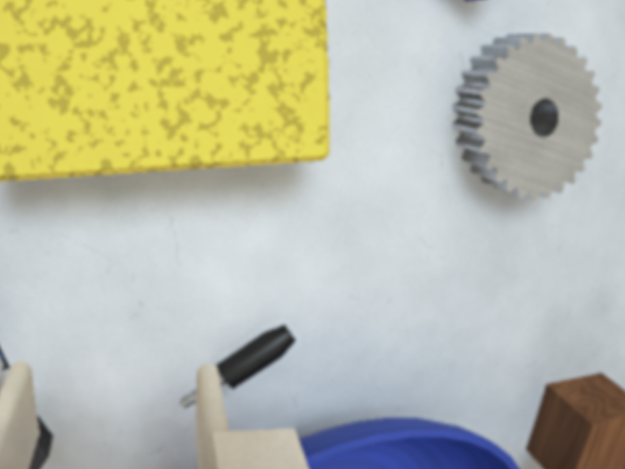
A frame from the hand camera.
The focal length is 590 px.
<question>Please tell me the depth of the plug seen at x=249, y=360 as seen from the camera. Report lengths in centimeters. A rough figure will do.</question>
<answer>19 cm.</answer>
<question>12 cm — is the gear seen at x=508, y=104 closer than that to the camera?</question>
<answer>No.</answer>
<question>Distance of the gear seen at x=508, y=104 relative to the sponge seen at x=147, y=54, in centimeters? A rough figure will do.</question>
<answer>11 cm.</answer>
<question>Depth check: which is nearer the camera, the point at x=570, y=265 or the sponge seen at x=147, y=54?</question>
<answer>The sponge seen at x=147, y=54.</answer>
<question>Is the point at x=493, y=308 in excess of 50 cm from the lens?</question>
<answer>No.</answer>
